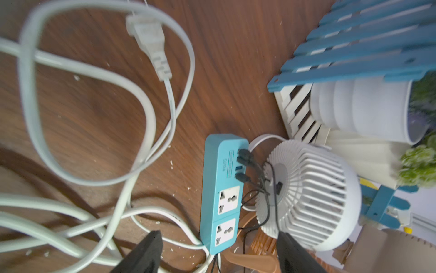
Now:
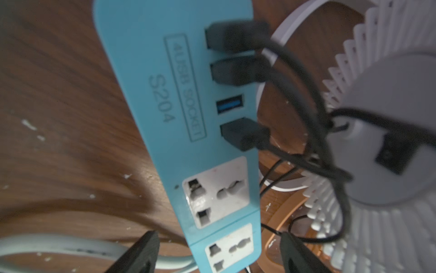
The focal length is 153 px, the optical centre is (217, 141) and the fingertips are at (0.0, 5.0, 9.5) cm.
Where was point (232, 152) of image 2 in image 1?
[236, 183]
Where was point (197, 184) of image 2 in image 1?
[223, 193]
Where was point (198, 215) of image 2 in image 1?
[219, 207]
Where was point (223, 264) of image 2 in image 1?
[219, 240]
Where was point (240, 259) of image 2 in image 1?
[226, 240]
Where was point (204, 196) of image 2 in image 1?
[224, 199]
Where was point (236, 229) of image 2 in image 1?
[229, 220]
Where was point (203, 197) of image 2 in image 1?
[223, 199]
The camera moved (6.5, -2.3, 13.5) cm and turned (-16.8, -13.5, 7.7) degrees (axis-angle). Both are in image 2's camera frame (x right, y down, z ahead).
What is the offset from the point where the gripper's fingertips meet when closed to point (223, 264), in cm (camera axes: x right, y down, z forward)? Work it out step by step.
Match in image 1: (219, 240)
Lens distortion: small
With the camera's turn undone = (219, 240) rotated by (16.8, 13.5, -7.7) degrees = (263, 184)
Disparity in y = 184 - 264 = -80 px
Pixels from centre = 184 - 141 = 43 px
Depth = (focal length · move down - pixels from centre · move ahead) / disparity = (153 · (-2.3) - 43 · 13.5) / (-80) = (-351.9 - 580.5) / (-80) = -932.4 / (-80) = 11.7 cm
Right of the camera ≈ 0.5 cm
Down from the camera ≈ 8.8 cm
Offset = (right, down, depth) - fingertips = (0.5, 8.8, 11.7) - (0.0, 5.0, 9.5) = (0.5, 3.8, 2.2) cm
Between the fingers? no
